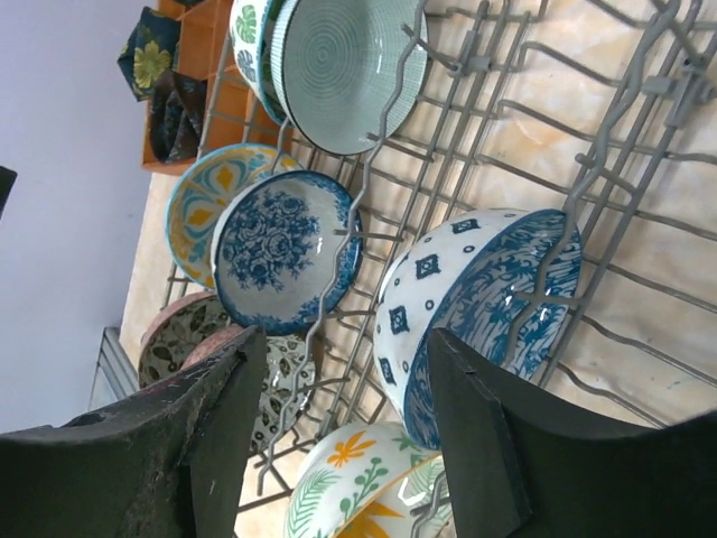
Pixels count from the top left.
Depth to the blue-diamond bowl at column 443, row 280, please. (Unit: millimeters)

155

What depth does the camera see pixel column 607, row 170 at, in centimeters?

21.3

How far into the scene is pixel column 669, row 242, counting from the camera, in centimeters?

20.5

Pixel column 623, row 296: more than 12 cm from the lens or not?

yes

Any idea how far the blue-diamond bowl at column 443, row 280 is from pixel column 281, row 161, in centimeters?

22.2

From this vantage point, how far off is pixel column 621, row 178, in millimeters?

215

